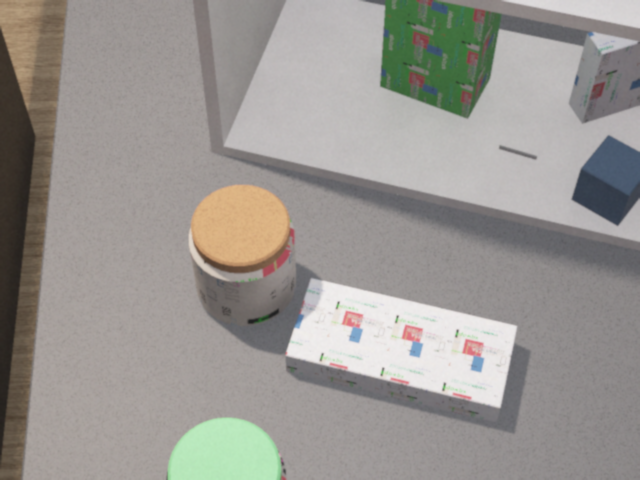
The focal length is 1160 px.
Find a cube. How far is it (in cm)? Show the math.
Position in the image: (609, 181)
Edges: (593, 211), (630, 147)
Span in the image = √((630 − 593)² + (211 − 147)²) = 74 px
True span ≈ 6.5 cm
Depth = focal length × true span / span in the image = 1160 × 6.5 / 74 = 101.9 cm
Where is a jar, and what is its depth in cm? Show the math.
Position in the image: (243, 255)
Edges: (239, 185), (245, 325)
Span in the image = √((245 − 239)² + (325 − 185)²) = 140 px
True span ≈ 12.0 cm
Depth = focal length × true span / span in the image = 1160 × 12.0 / 140 = 99.4 cm
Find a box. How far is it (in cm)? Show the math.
Position in the image: (402, 349)
Edges: (296, 324), (506, 374)
Span in the image = √((506 − 296)² + (374 − 324)²) = 216 px
True span ≈ 17.5 cm
Depth = focal length × true span / span in the image = 1160 × 17.5 / 216 = 94.0 cm
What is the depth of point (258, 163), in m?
1.092
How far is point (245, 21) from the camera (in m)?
1.059
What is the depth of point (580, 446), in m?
0.932
